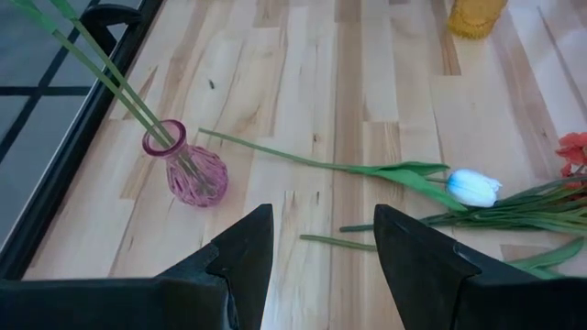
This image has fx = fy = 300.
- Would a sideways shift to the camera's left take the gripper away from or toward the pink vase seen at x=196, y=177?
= toward
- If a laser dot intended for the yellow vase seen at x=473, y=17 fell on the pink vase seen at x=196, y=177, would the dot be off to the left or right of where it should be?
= left
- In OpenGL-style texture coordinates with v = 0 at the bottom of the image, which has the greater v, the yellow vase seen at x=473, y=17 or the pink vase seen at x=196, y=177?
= the yellow vase
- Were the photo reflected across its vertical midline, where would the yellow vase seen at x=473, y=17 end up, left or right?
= left
